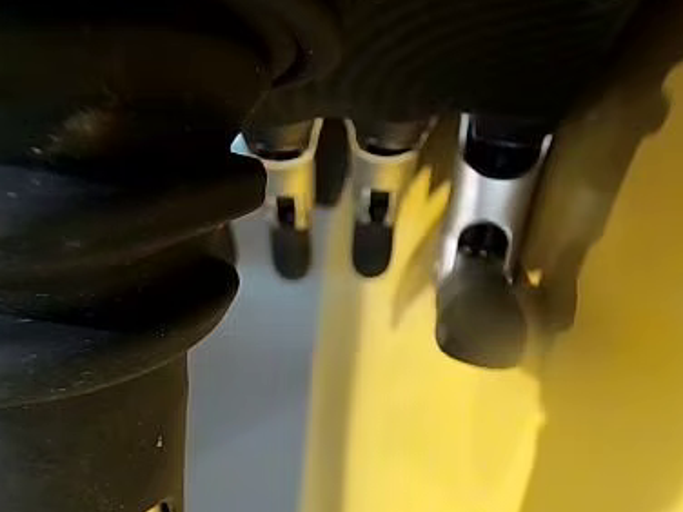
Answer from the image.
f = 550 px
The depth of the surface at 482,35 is 3.7 inches.
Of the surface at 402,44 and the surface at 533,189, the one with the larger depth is the surface at 533,189.
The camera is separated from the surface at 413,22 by 3.4 inches.
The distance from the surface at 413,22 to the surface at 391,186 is 3.6 inches.
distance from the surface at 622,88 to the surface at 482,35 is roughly 1.8 inches
